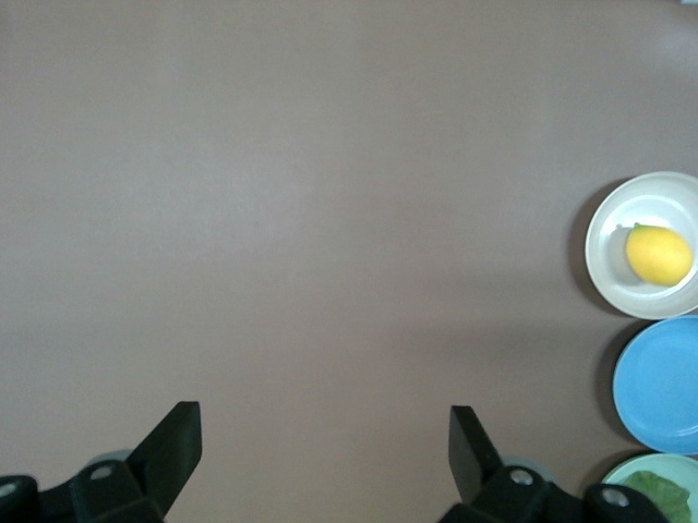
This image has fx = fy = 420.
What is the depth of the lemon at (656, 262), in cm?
54.0
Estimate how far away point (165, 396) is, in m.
0.617
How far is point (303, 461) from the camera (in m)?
0.620
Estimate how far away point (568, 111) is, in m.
0.580
